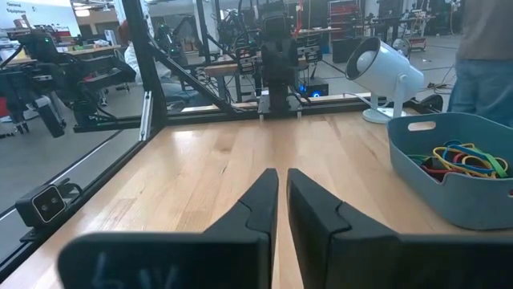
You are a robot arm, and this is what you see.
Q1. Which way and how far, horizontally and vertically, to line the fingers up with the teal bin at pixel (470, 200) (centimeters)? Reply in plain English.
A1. Needs 22.5 cm to the right and 10.1 cm down to point at the teal bin.

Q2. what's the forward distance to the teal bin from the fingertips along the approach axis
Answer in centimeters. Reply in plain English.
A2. About 14.8 cm along the axis.

